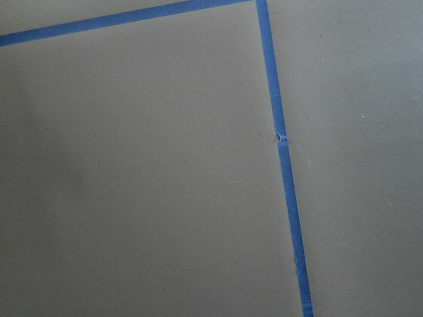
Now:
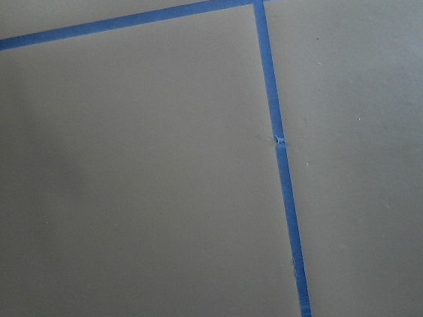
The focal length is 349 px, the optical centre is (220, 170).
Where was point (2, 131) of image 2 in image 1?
[3, 127]
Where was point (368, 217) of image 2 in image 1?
[370, 215]
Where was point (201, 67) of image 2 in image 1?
[203, 64]
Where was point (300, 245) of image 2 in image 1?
[302, 243]
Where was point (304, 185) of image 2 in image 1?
[306, 182]
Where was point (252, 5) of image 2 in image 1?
[254, 1]
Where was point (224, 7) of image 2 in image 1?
[226, 3]
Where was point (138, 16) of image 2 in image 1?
[140, 12]
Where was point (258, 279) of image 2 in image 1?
[259, 277]
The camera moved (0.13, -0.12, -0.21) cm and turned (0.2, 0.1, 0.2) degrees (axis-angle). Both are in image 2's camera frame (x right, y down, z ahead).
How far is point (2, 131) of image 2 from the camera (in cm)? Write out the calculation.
Same point in image 1: (3, 127)
Lens distortion: small
With the camera's turn undone = (3, 127) rotated by (-0.2, -0.1, -0.2) degrees = (2, 129)
Shift in y = 129 − 131 = -2 px, too small to triangulate
Depth ≈ 34.1 cm
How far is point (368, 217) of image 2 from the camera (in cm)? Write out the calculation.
Same point in image 1: (370, 215)
Lens distortion: small
With the camera's turn undone = (370, 215) rotated by (-0.2, -0.1, -0.2) degrees = (370, 216)
Shift in x = 370 − 368 = 2 px, too small to triangulate
Depth ≈ 34.0 cm
